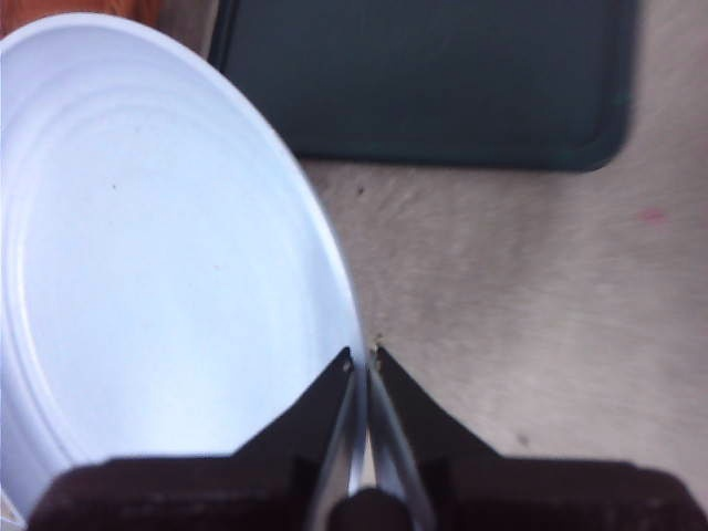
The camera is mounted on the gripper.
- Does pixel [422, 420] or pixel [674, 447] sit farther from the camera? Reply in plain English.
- My answer is pixel [674, 447].
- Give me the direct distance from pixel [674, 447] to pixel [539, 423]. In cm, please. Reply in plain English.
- Close to 6.1cm.
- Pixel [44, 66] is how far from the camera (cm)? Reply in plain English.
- Somewhere near 14.6cm.
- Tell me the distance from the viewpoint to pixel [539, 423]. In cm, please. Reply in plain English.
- Its depth is about 25.8cm.
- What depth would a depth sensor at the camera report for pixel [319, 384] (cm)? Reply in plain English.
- Depth: 10.6cm.
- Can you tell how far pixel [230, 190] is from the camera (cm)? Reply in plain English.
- That's 14.6cm.
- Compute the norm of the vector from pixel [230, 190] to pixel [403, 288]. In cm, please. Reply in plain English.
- It comes to 16.1cm.
